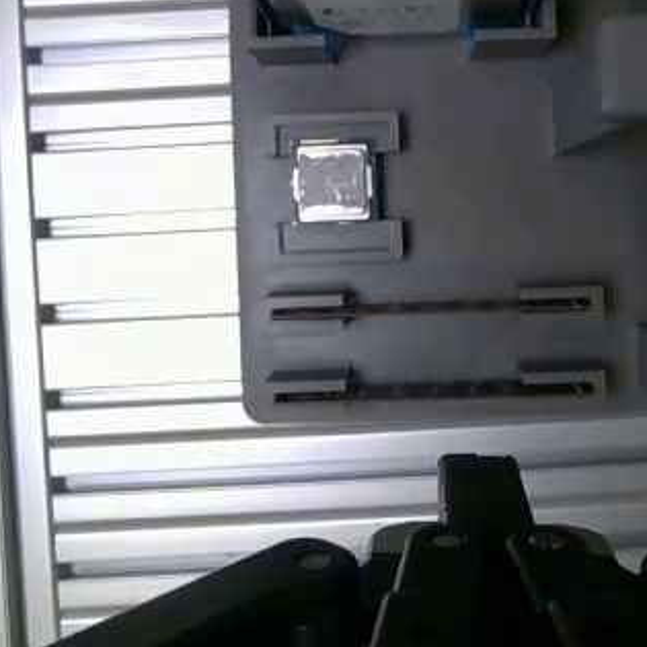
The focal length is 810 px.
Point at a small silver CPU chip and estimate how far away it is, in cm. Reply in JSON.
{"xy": [331, 171], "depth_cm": 35.1}
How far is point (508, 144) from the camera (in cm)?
36.2
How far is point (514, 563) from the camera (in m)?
0.113
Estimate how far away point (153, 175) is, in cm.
36.9
